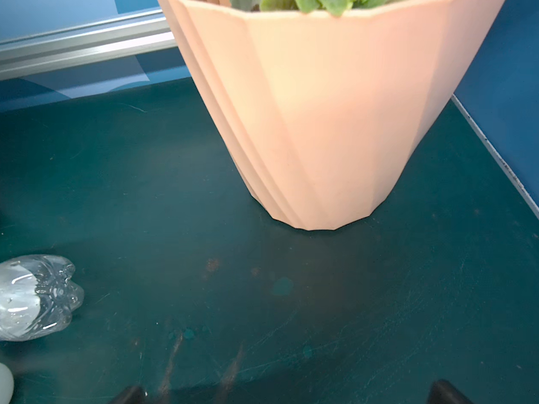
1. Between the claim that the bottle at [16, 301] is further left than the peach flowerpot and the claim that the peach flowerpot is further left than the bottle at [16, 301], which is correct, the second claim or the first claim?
The first claim.
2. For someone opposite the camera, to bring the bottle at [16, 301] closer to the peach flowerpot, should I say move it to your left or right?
Left.
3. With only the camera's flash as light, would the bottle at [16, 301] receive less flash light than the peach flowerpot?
Yes.
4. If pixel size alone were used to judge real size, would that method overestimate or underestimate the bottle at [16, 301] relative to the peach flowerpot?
Underestimate.
